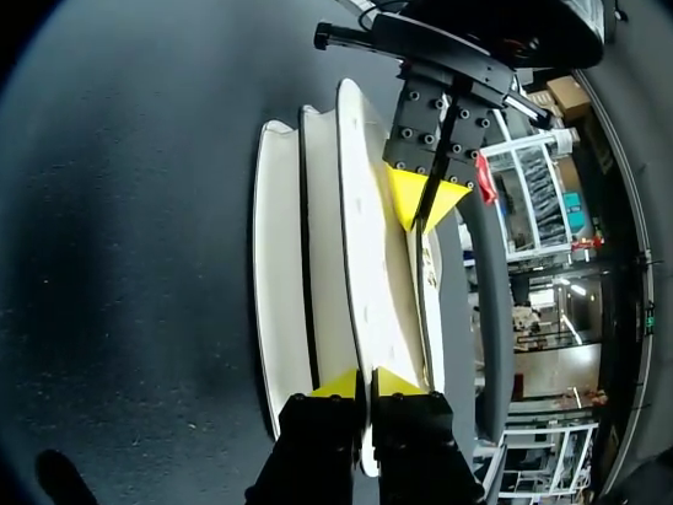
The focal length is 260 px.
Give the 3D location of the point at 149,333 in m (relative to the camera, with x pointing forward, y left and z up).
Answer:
(0.084, 0.080, -0.031)

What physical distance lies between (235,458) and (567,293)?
533.4 centimetres

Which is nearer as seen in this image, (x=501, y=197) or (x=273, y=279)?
(x=273, y=279)

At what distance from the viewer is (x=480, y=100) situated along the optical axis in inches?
4.49

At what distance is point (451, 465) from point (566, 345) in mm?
5237

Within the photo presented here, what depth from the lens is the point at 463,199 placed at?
937 millimetres

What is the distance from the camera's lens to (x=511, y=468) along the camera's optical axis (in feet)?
6.11

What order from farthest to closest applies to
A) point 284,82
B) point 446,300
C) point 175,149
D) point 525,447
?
point 525,447 > point 446,300 > point 284,82 > point 175,149

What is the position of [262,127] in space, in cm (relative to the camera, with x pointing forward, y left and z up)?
(15.2, 5.0, 8.2)

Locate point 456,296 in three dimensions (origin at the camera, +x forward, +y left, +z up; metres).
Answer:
(0.398, -0.200, -0.073)

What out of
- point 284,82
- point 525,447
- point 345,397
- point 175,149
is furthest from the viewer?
point 525,447

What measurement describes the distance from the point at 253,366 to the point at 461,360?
0.38m

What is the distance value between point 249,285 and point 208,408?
0.07 meters

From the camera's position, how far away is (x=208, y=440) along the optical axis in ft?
0.28

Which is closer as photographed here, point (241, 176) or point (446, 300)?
point (241, 176)

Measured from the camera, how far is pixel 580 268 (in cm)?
161.6

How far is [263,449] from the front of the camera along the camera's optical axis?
106mm

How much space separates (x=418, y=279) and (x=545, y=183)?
2782 millimetres

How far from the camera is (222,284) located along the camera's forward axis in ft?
0.38

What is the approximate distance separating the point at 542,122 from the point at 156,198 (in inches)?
9.16

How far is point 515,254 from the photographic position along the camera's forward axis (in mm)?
2039

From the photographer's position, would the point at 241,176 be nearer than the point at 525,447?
Yes

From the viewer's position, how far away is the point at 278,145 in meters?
0.15
